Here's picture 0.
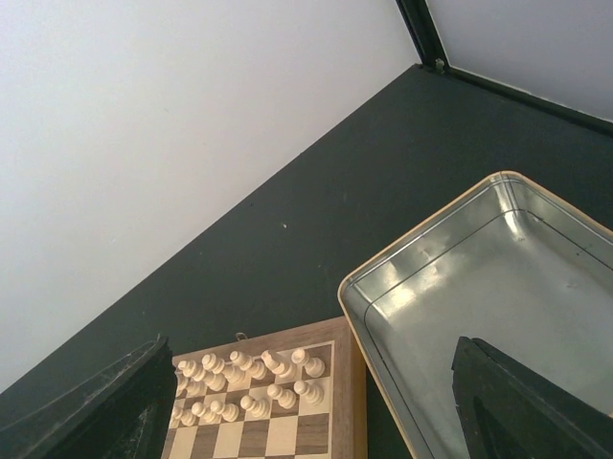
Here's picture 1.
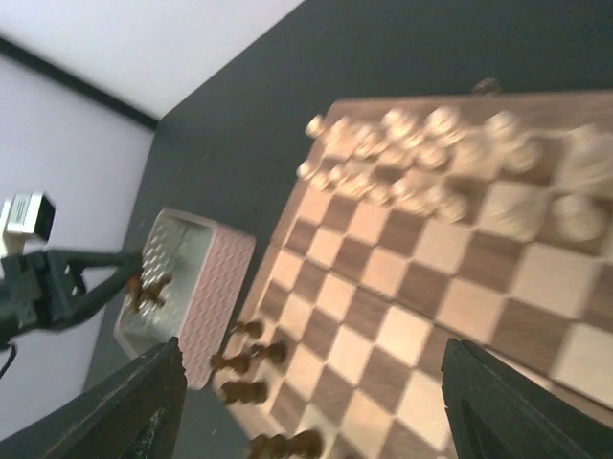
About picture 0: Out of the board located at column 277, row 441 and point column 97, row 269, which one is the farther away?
point column 97, row 269

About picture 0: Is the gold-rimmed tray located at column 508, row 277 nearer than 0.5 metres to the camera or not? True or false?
true

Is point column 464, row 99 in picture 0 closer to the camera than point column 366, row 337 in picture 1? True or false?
false

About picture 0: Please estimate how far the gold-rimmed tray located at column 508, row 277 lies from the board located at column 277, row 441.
about 0.237 metres

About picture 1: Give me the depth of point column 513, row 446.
about 0.063 metres

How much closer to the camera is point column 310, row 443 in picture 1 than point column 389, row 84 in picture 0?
0.396 metres

